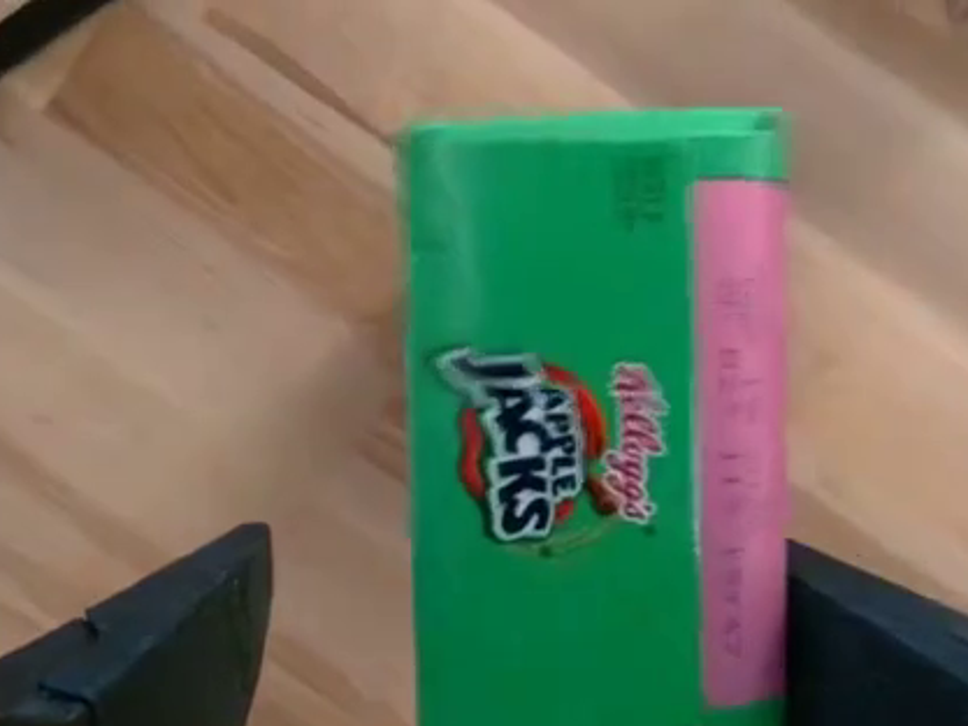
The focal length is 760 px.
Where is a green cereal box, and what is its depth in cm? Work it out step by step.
Pixel: (600, 293)
Opposite edges: (410, 444), (781, 433)
Span in the image = sqrt((781 - 410)^2 + (444 - 433)^2) = 371 px
Real span: about 3.9 cm
Depth = focal length * real span / span in the image = 760 * 3.9 / 371 = 8.0 cm
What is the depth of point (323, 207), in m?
0.199
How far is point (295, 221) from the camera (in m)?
0.200
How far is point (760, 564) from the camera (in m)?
0.080
